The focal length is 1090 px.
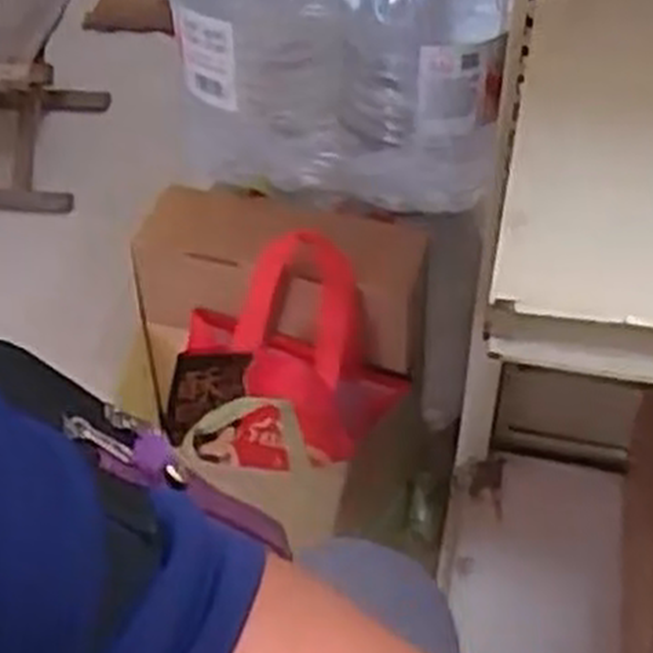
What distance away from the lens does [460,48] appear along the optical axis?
88.1 centimetres

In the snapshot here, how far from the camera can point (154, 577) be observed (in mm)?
305

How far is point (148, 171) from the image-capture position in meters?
1.573

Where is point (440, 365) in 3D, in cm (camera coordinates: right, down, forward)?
(12.4, 4.2, 119.5)

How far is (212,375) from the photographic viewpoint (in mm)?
977

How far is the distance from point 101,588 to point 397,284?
2.162 ft

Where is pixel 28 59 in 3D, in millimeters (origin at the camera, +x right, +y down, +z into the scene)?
(-384, -343, 1371)

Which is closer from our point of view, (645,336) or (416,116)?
(645,336)

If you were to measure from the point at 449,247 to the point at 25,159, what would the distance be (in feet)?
2.701

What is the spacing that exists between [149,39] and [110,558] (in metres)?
1.570

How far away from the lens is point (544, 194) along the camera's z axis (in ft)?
1.924

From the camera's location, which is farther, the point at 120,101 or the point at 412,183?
the point at 120,101

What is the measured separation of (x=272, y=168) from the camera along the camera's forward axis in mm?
1036

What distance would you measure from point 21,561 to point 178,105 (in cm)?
139.5

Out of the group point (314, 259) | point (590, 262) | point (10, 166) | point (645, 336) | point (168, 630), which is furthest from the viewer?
point (10, 166)

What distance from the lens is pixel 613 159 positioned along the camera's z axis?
614 millimetres

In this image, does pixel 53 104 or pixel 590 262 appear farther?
pixel 53 104

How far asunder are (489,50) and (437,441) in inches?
20.41

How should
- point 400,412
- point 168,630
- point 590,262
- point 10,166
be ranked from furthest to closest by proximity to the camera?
point 10,166, point 400,412, point 590,262, point 168,630

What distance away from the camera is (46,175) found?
1.639 metres

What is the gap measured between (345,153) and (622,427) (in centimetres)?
38.5

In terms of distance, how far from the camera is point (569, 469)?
3.692 ft

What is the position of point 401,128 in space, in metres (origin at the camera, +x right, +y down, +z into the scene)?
(0.067, -0.176, 0.958)
